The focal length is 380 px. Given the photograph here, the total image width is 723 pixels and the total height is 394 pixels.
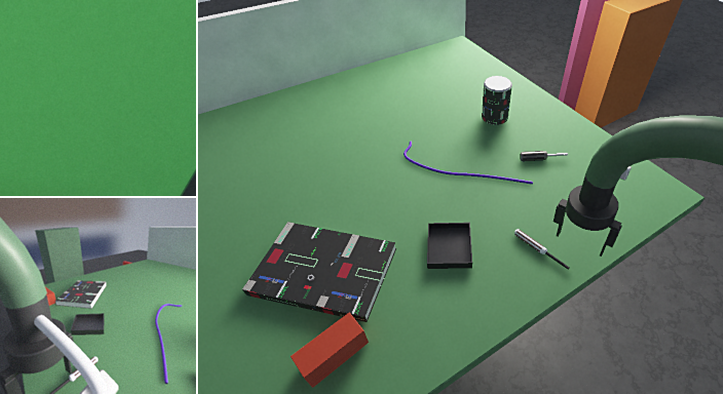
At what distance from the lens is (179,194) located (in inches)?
7.28

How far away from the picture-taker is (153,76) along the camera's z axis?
15.7 centimetres

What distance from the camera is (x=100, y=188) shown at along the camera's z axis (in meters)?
0.183

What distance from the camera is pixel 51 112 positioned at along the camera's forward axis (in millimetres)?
164

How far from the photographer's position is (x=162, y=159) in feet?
0.575

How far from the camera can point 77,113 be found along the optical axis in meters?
0.165

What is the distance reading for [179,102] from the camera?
0.533 ft

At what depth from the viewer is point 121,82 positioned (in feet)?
0.519
